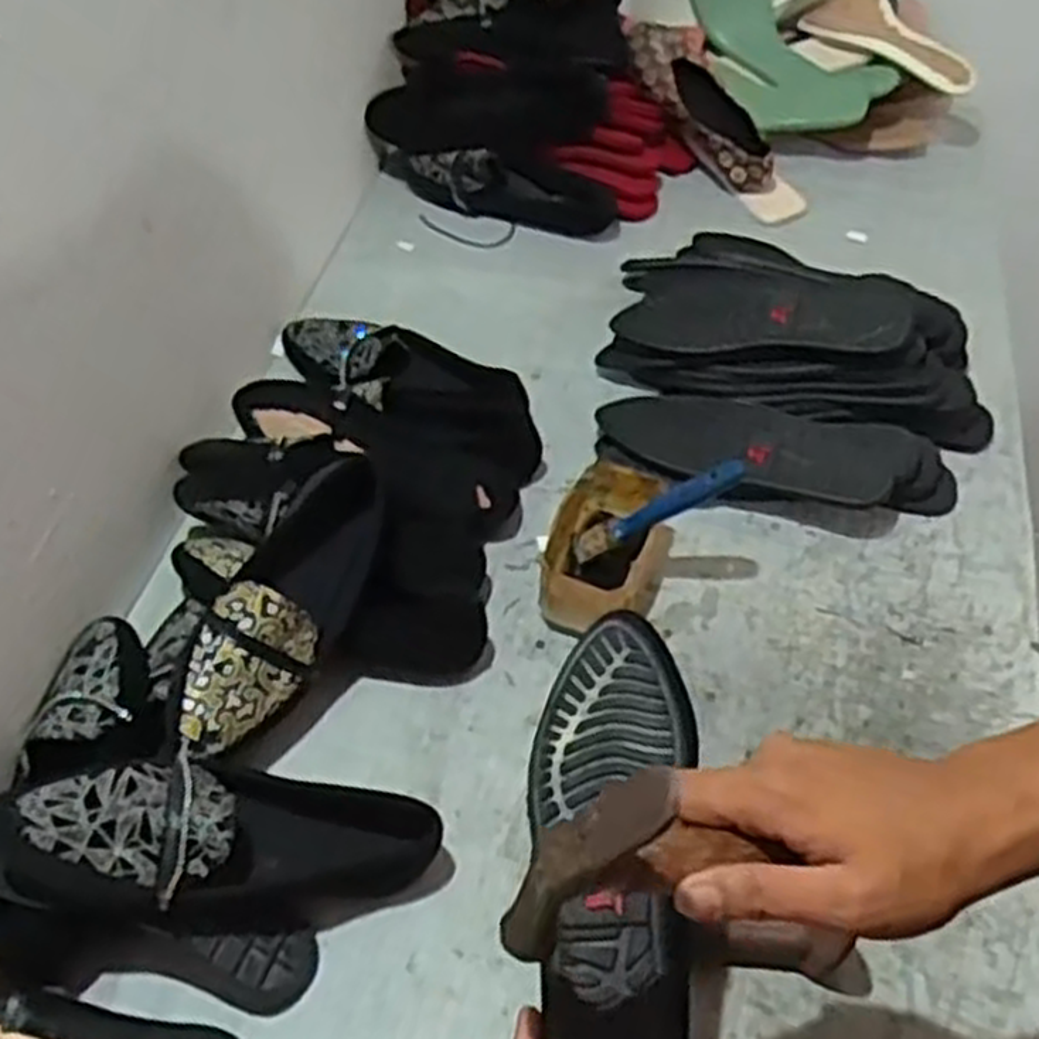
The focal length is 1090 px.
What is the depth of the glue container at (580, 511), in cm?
84.3
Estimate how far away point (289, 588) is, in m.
0.724
